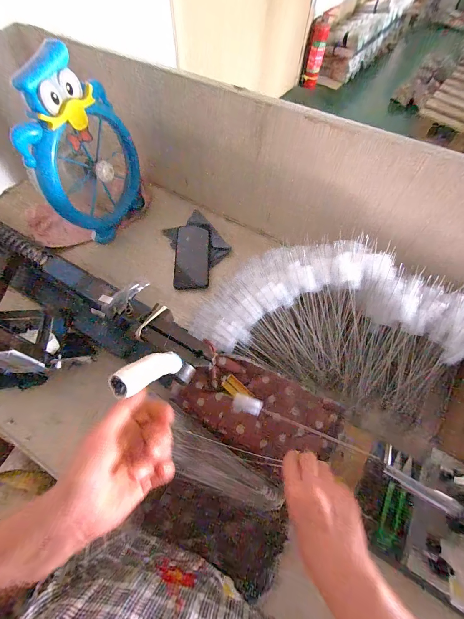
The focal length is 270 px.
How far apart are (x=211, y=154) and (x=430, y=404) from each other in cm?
62.4

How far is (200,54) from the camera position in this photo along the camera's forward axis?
1.511 meters

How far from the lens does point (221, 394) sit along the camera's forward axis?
1.392ft

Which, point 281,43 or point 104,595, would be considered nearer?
point 104,595

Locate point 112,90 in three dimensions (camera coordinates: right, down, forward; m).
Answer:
(-0.246, -0.449, 0.556)

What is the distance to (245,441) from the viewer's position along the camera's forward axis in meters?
0.408

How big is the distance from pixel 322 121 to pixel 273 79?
2.278 meters

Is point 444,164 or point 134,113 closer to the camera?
point 444,164

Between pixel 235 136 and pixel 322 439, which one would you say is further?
pixel 235 136

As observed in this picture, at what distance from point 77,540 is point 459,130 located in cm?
301.4

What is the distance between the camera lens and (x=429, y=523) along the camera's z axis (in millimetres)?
333

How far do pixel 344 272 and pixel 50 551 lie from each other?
0.441 meters

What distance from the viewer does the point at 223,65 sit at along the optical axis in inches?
66.27

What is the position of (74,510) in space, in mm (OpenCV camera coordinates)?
(-127, 161, 218)

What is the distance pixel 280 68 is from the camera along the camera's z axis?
6.926ft

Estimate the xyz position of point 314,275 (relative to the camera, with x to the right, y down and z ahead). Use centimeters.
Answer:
(12.3, -5.1, 40.6)

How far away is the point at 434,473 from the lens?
35.6cm

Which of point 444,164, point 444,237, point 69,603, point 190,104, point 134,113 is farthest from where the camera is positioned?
point 134,113

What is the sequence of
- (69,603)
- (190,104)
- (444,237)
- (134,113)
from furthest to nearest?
(134,113), (190,104), (444,237), (69,603)

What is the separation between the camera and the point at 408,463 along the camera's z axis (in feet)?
1.303

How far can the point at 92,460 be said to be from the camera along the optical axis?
23.1cm

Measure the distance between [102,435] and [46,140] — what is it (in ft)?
1.645

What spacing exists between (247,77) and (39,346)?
2253 millimetres
